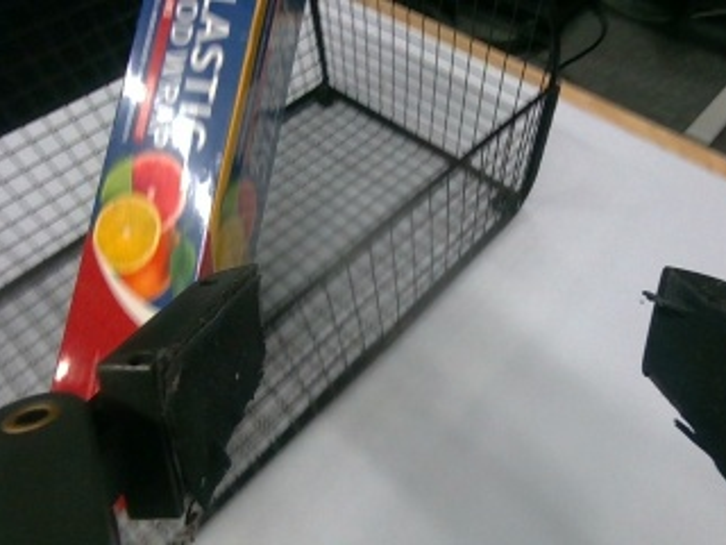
Operator: Compute the norm of the vector from the spot at pixel column 114, row 105 to the spot at pixel column 373, row 278. (in cm) Format: JSON
Robot: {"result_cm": 28.2}
Operator: Depth check: is the spot at pixel column 461, row 316 in front of the spot at pixel column 114, row 105 from the camera's point of view? Format: JSON
Robot: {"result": true}
Operator: Is the spot at pixel column 373, row 278 or the spot at pixel column 268, row 521 the nearer one? Format: JSON
Robot: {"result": "spot at pixel column 268, row 521"}
